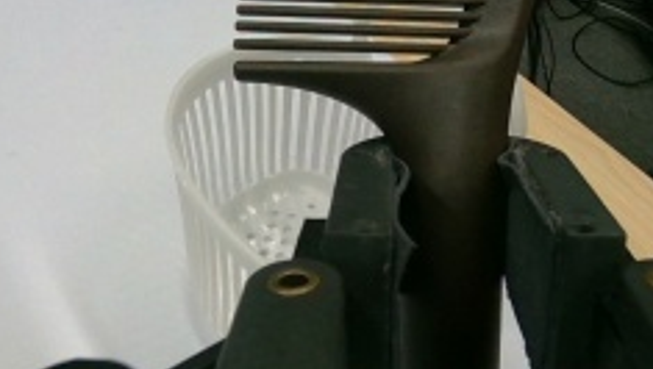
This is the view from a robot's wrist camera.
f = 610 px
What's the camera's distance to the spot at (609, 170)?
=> 38.6 cm
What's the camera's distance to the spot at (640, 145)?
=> 136.2 cm
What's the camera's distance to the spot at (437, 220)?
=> 9.5 cm
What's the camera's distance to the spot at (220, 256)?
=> 20.2 cm
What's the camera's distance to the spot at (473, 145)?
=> 9.3 cm
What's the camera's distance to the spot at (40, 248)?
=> 28.7 cm
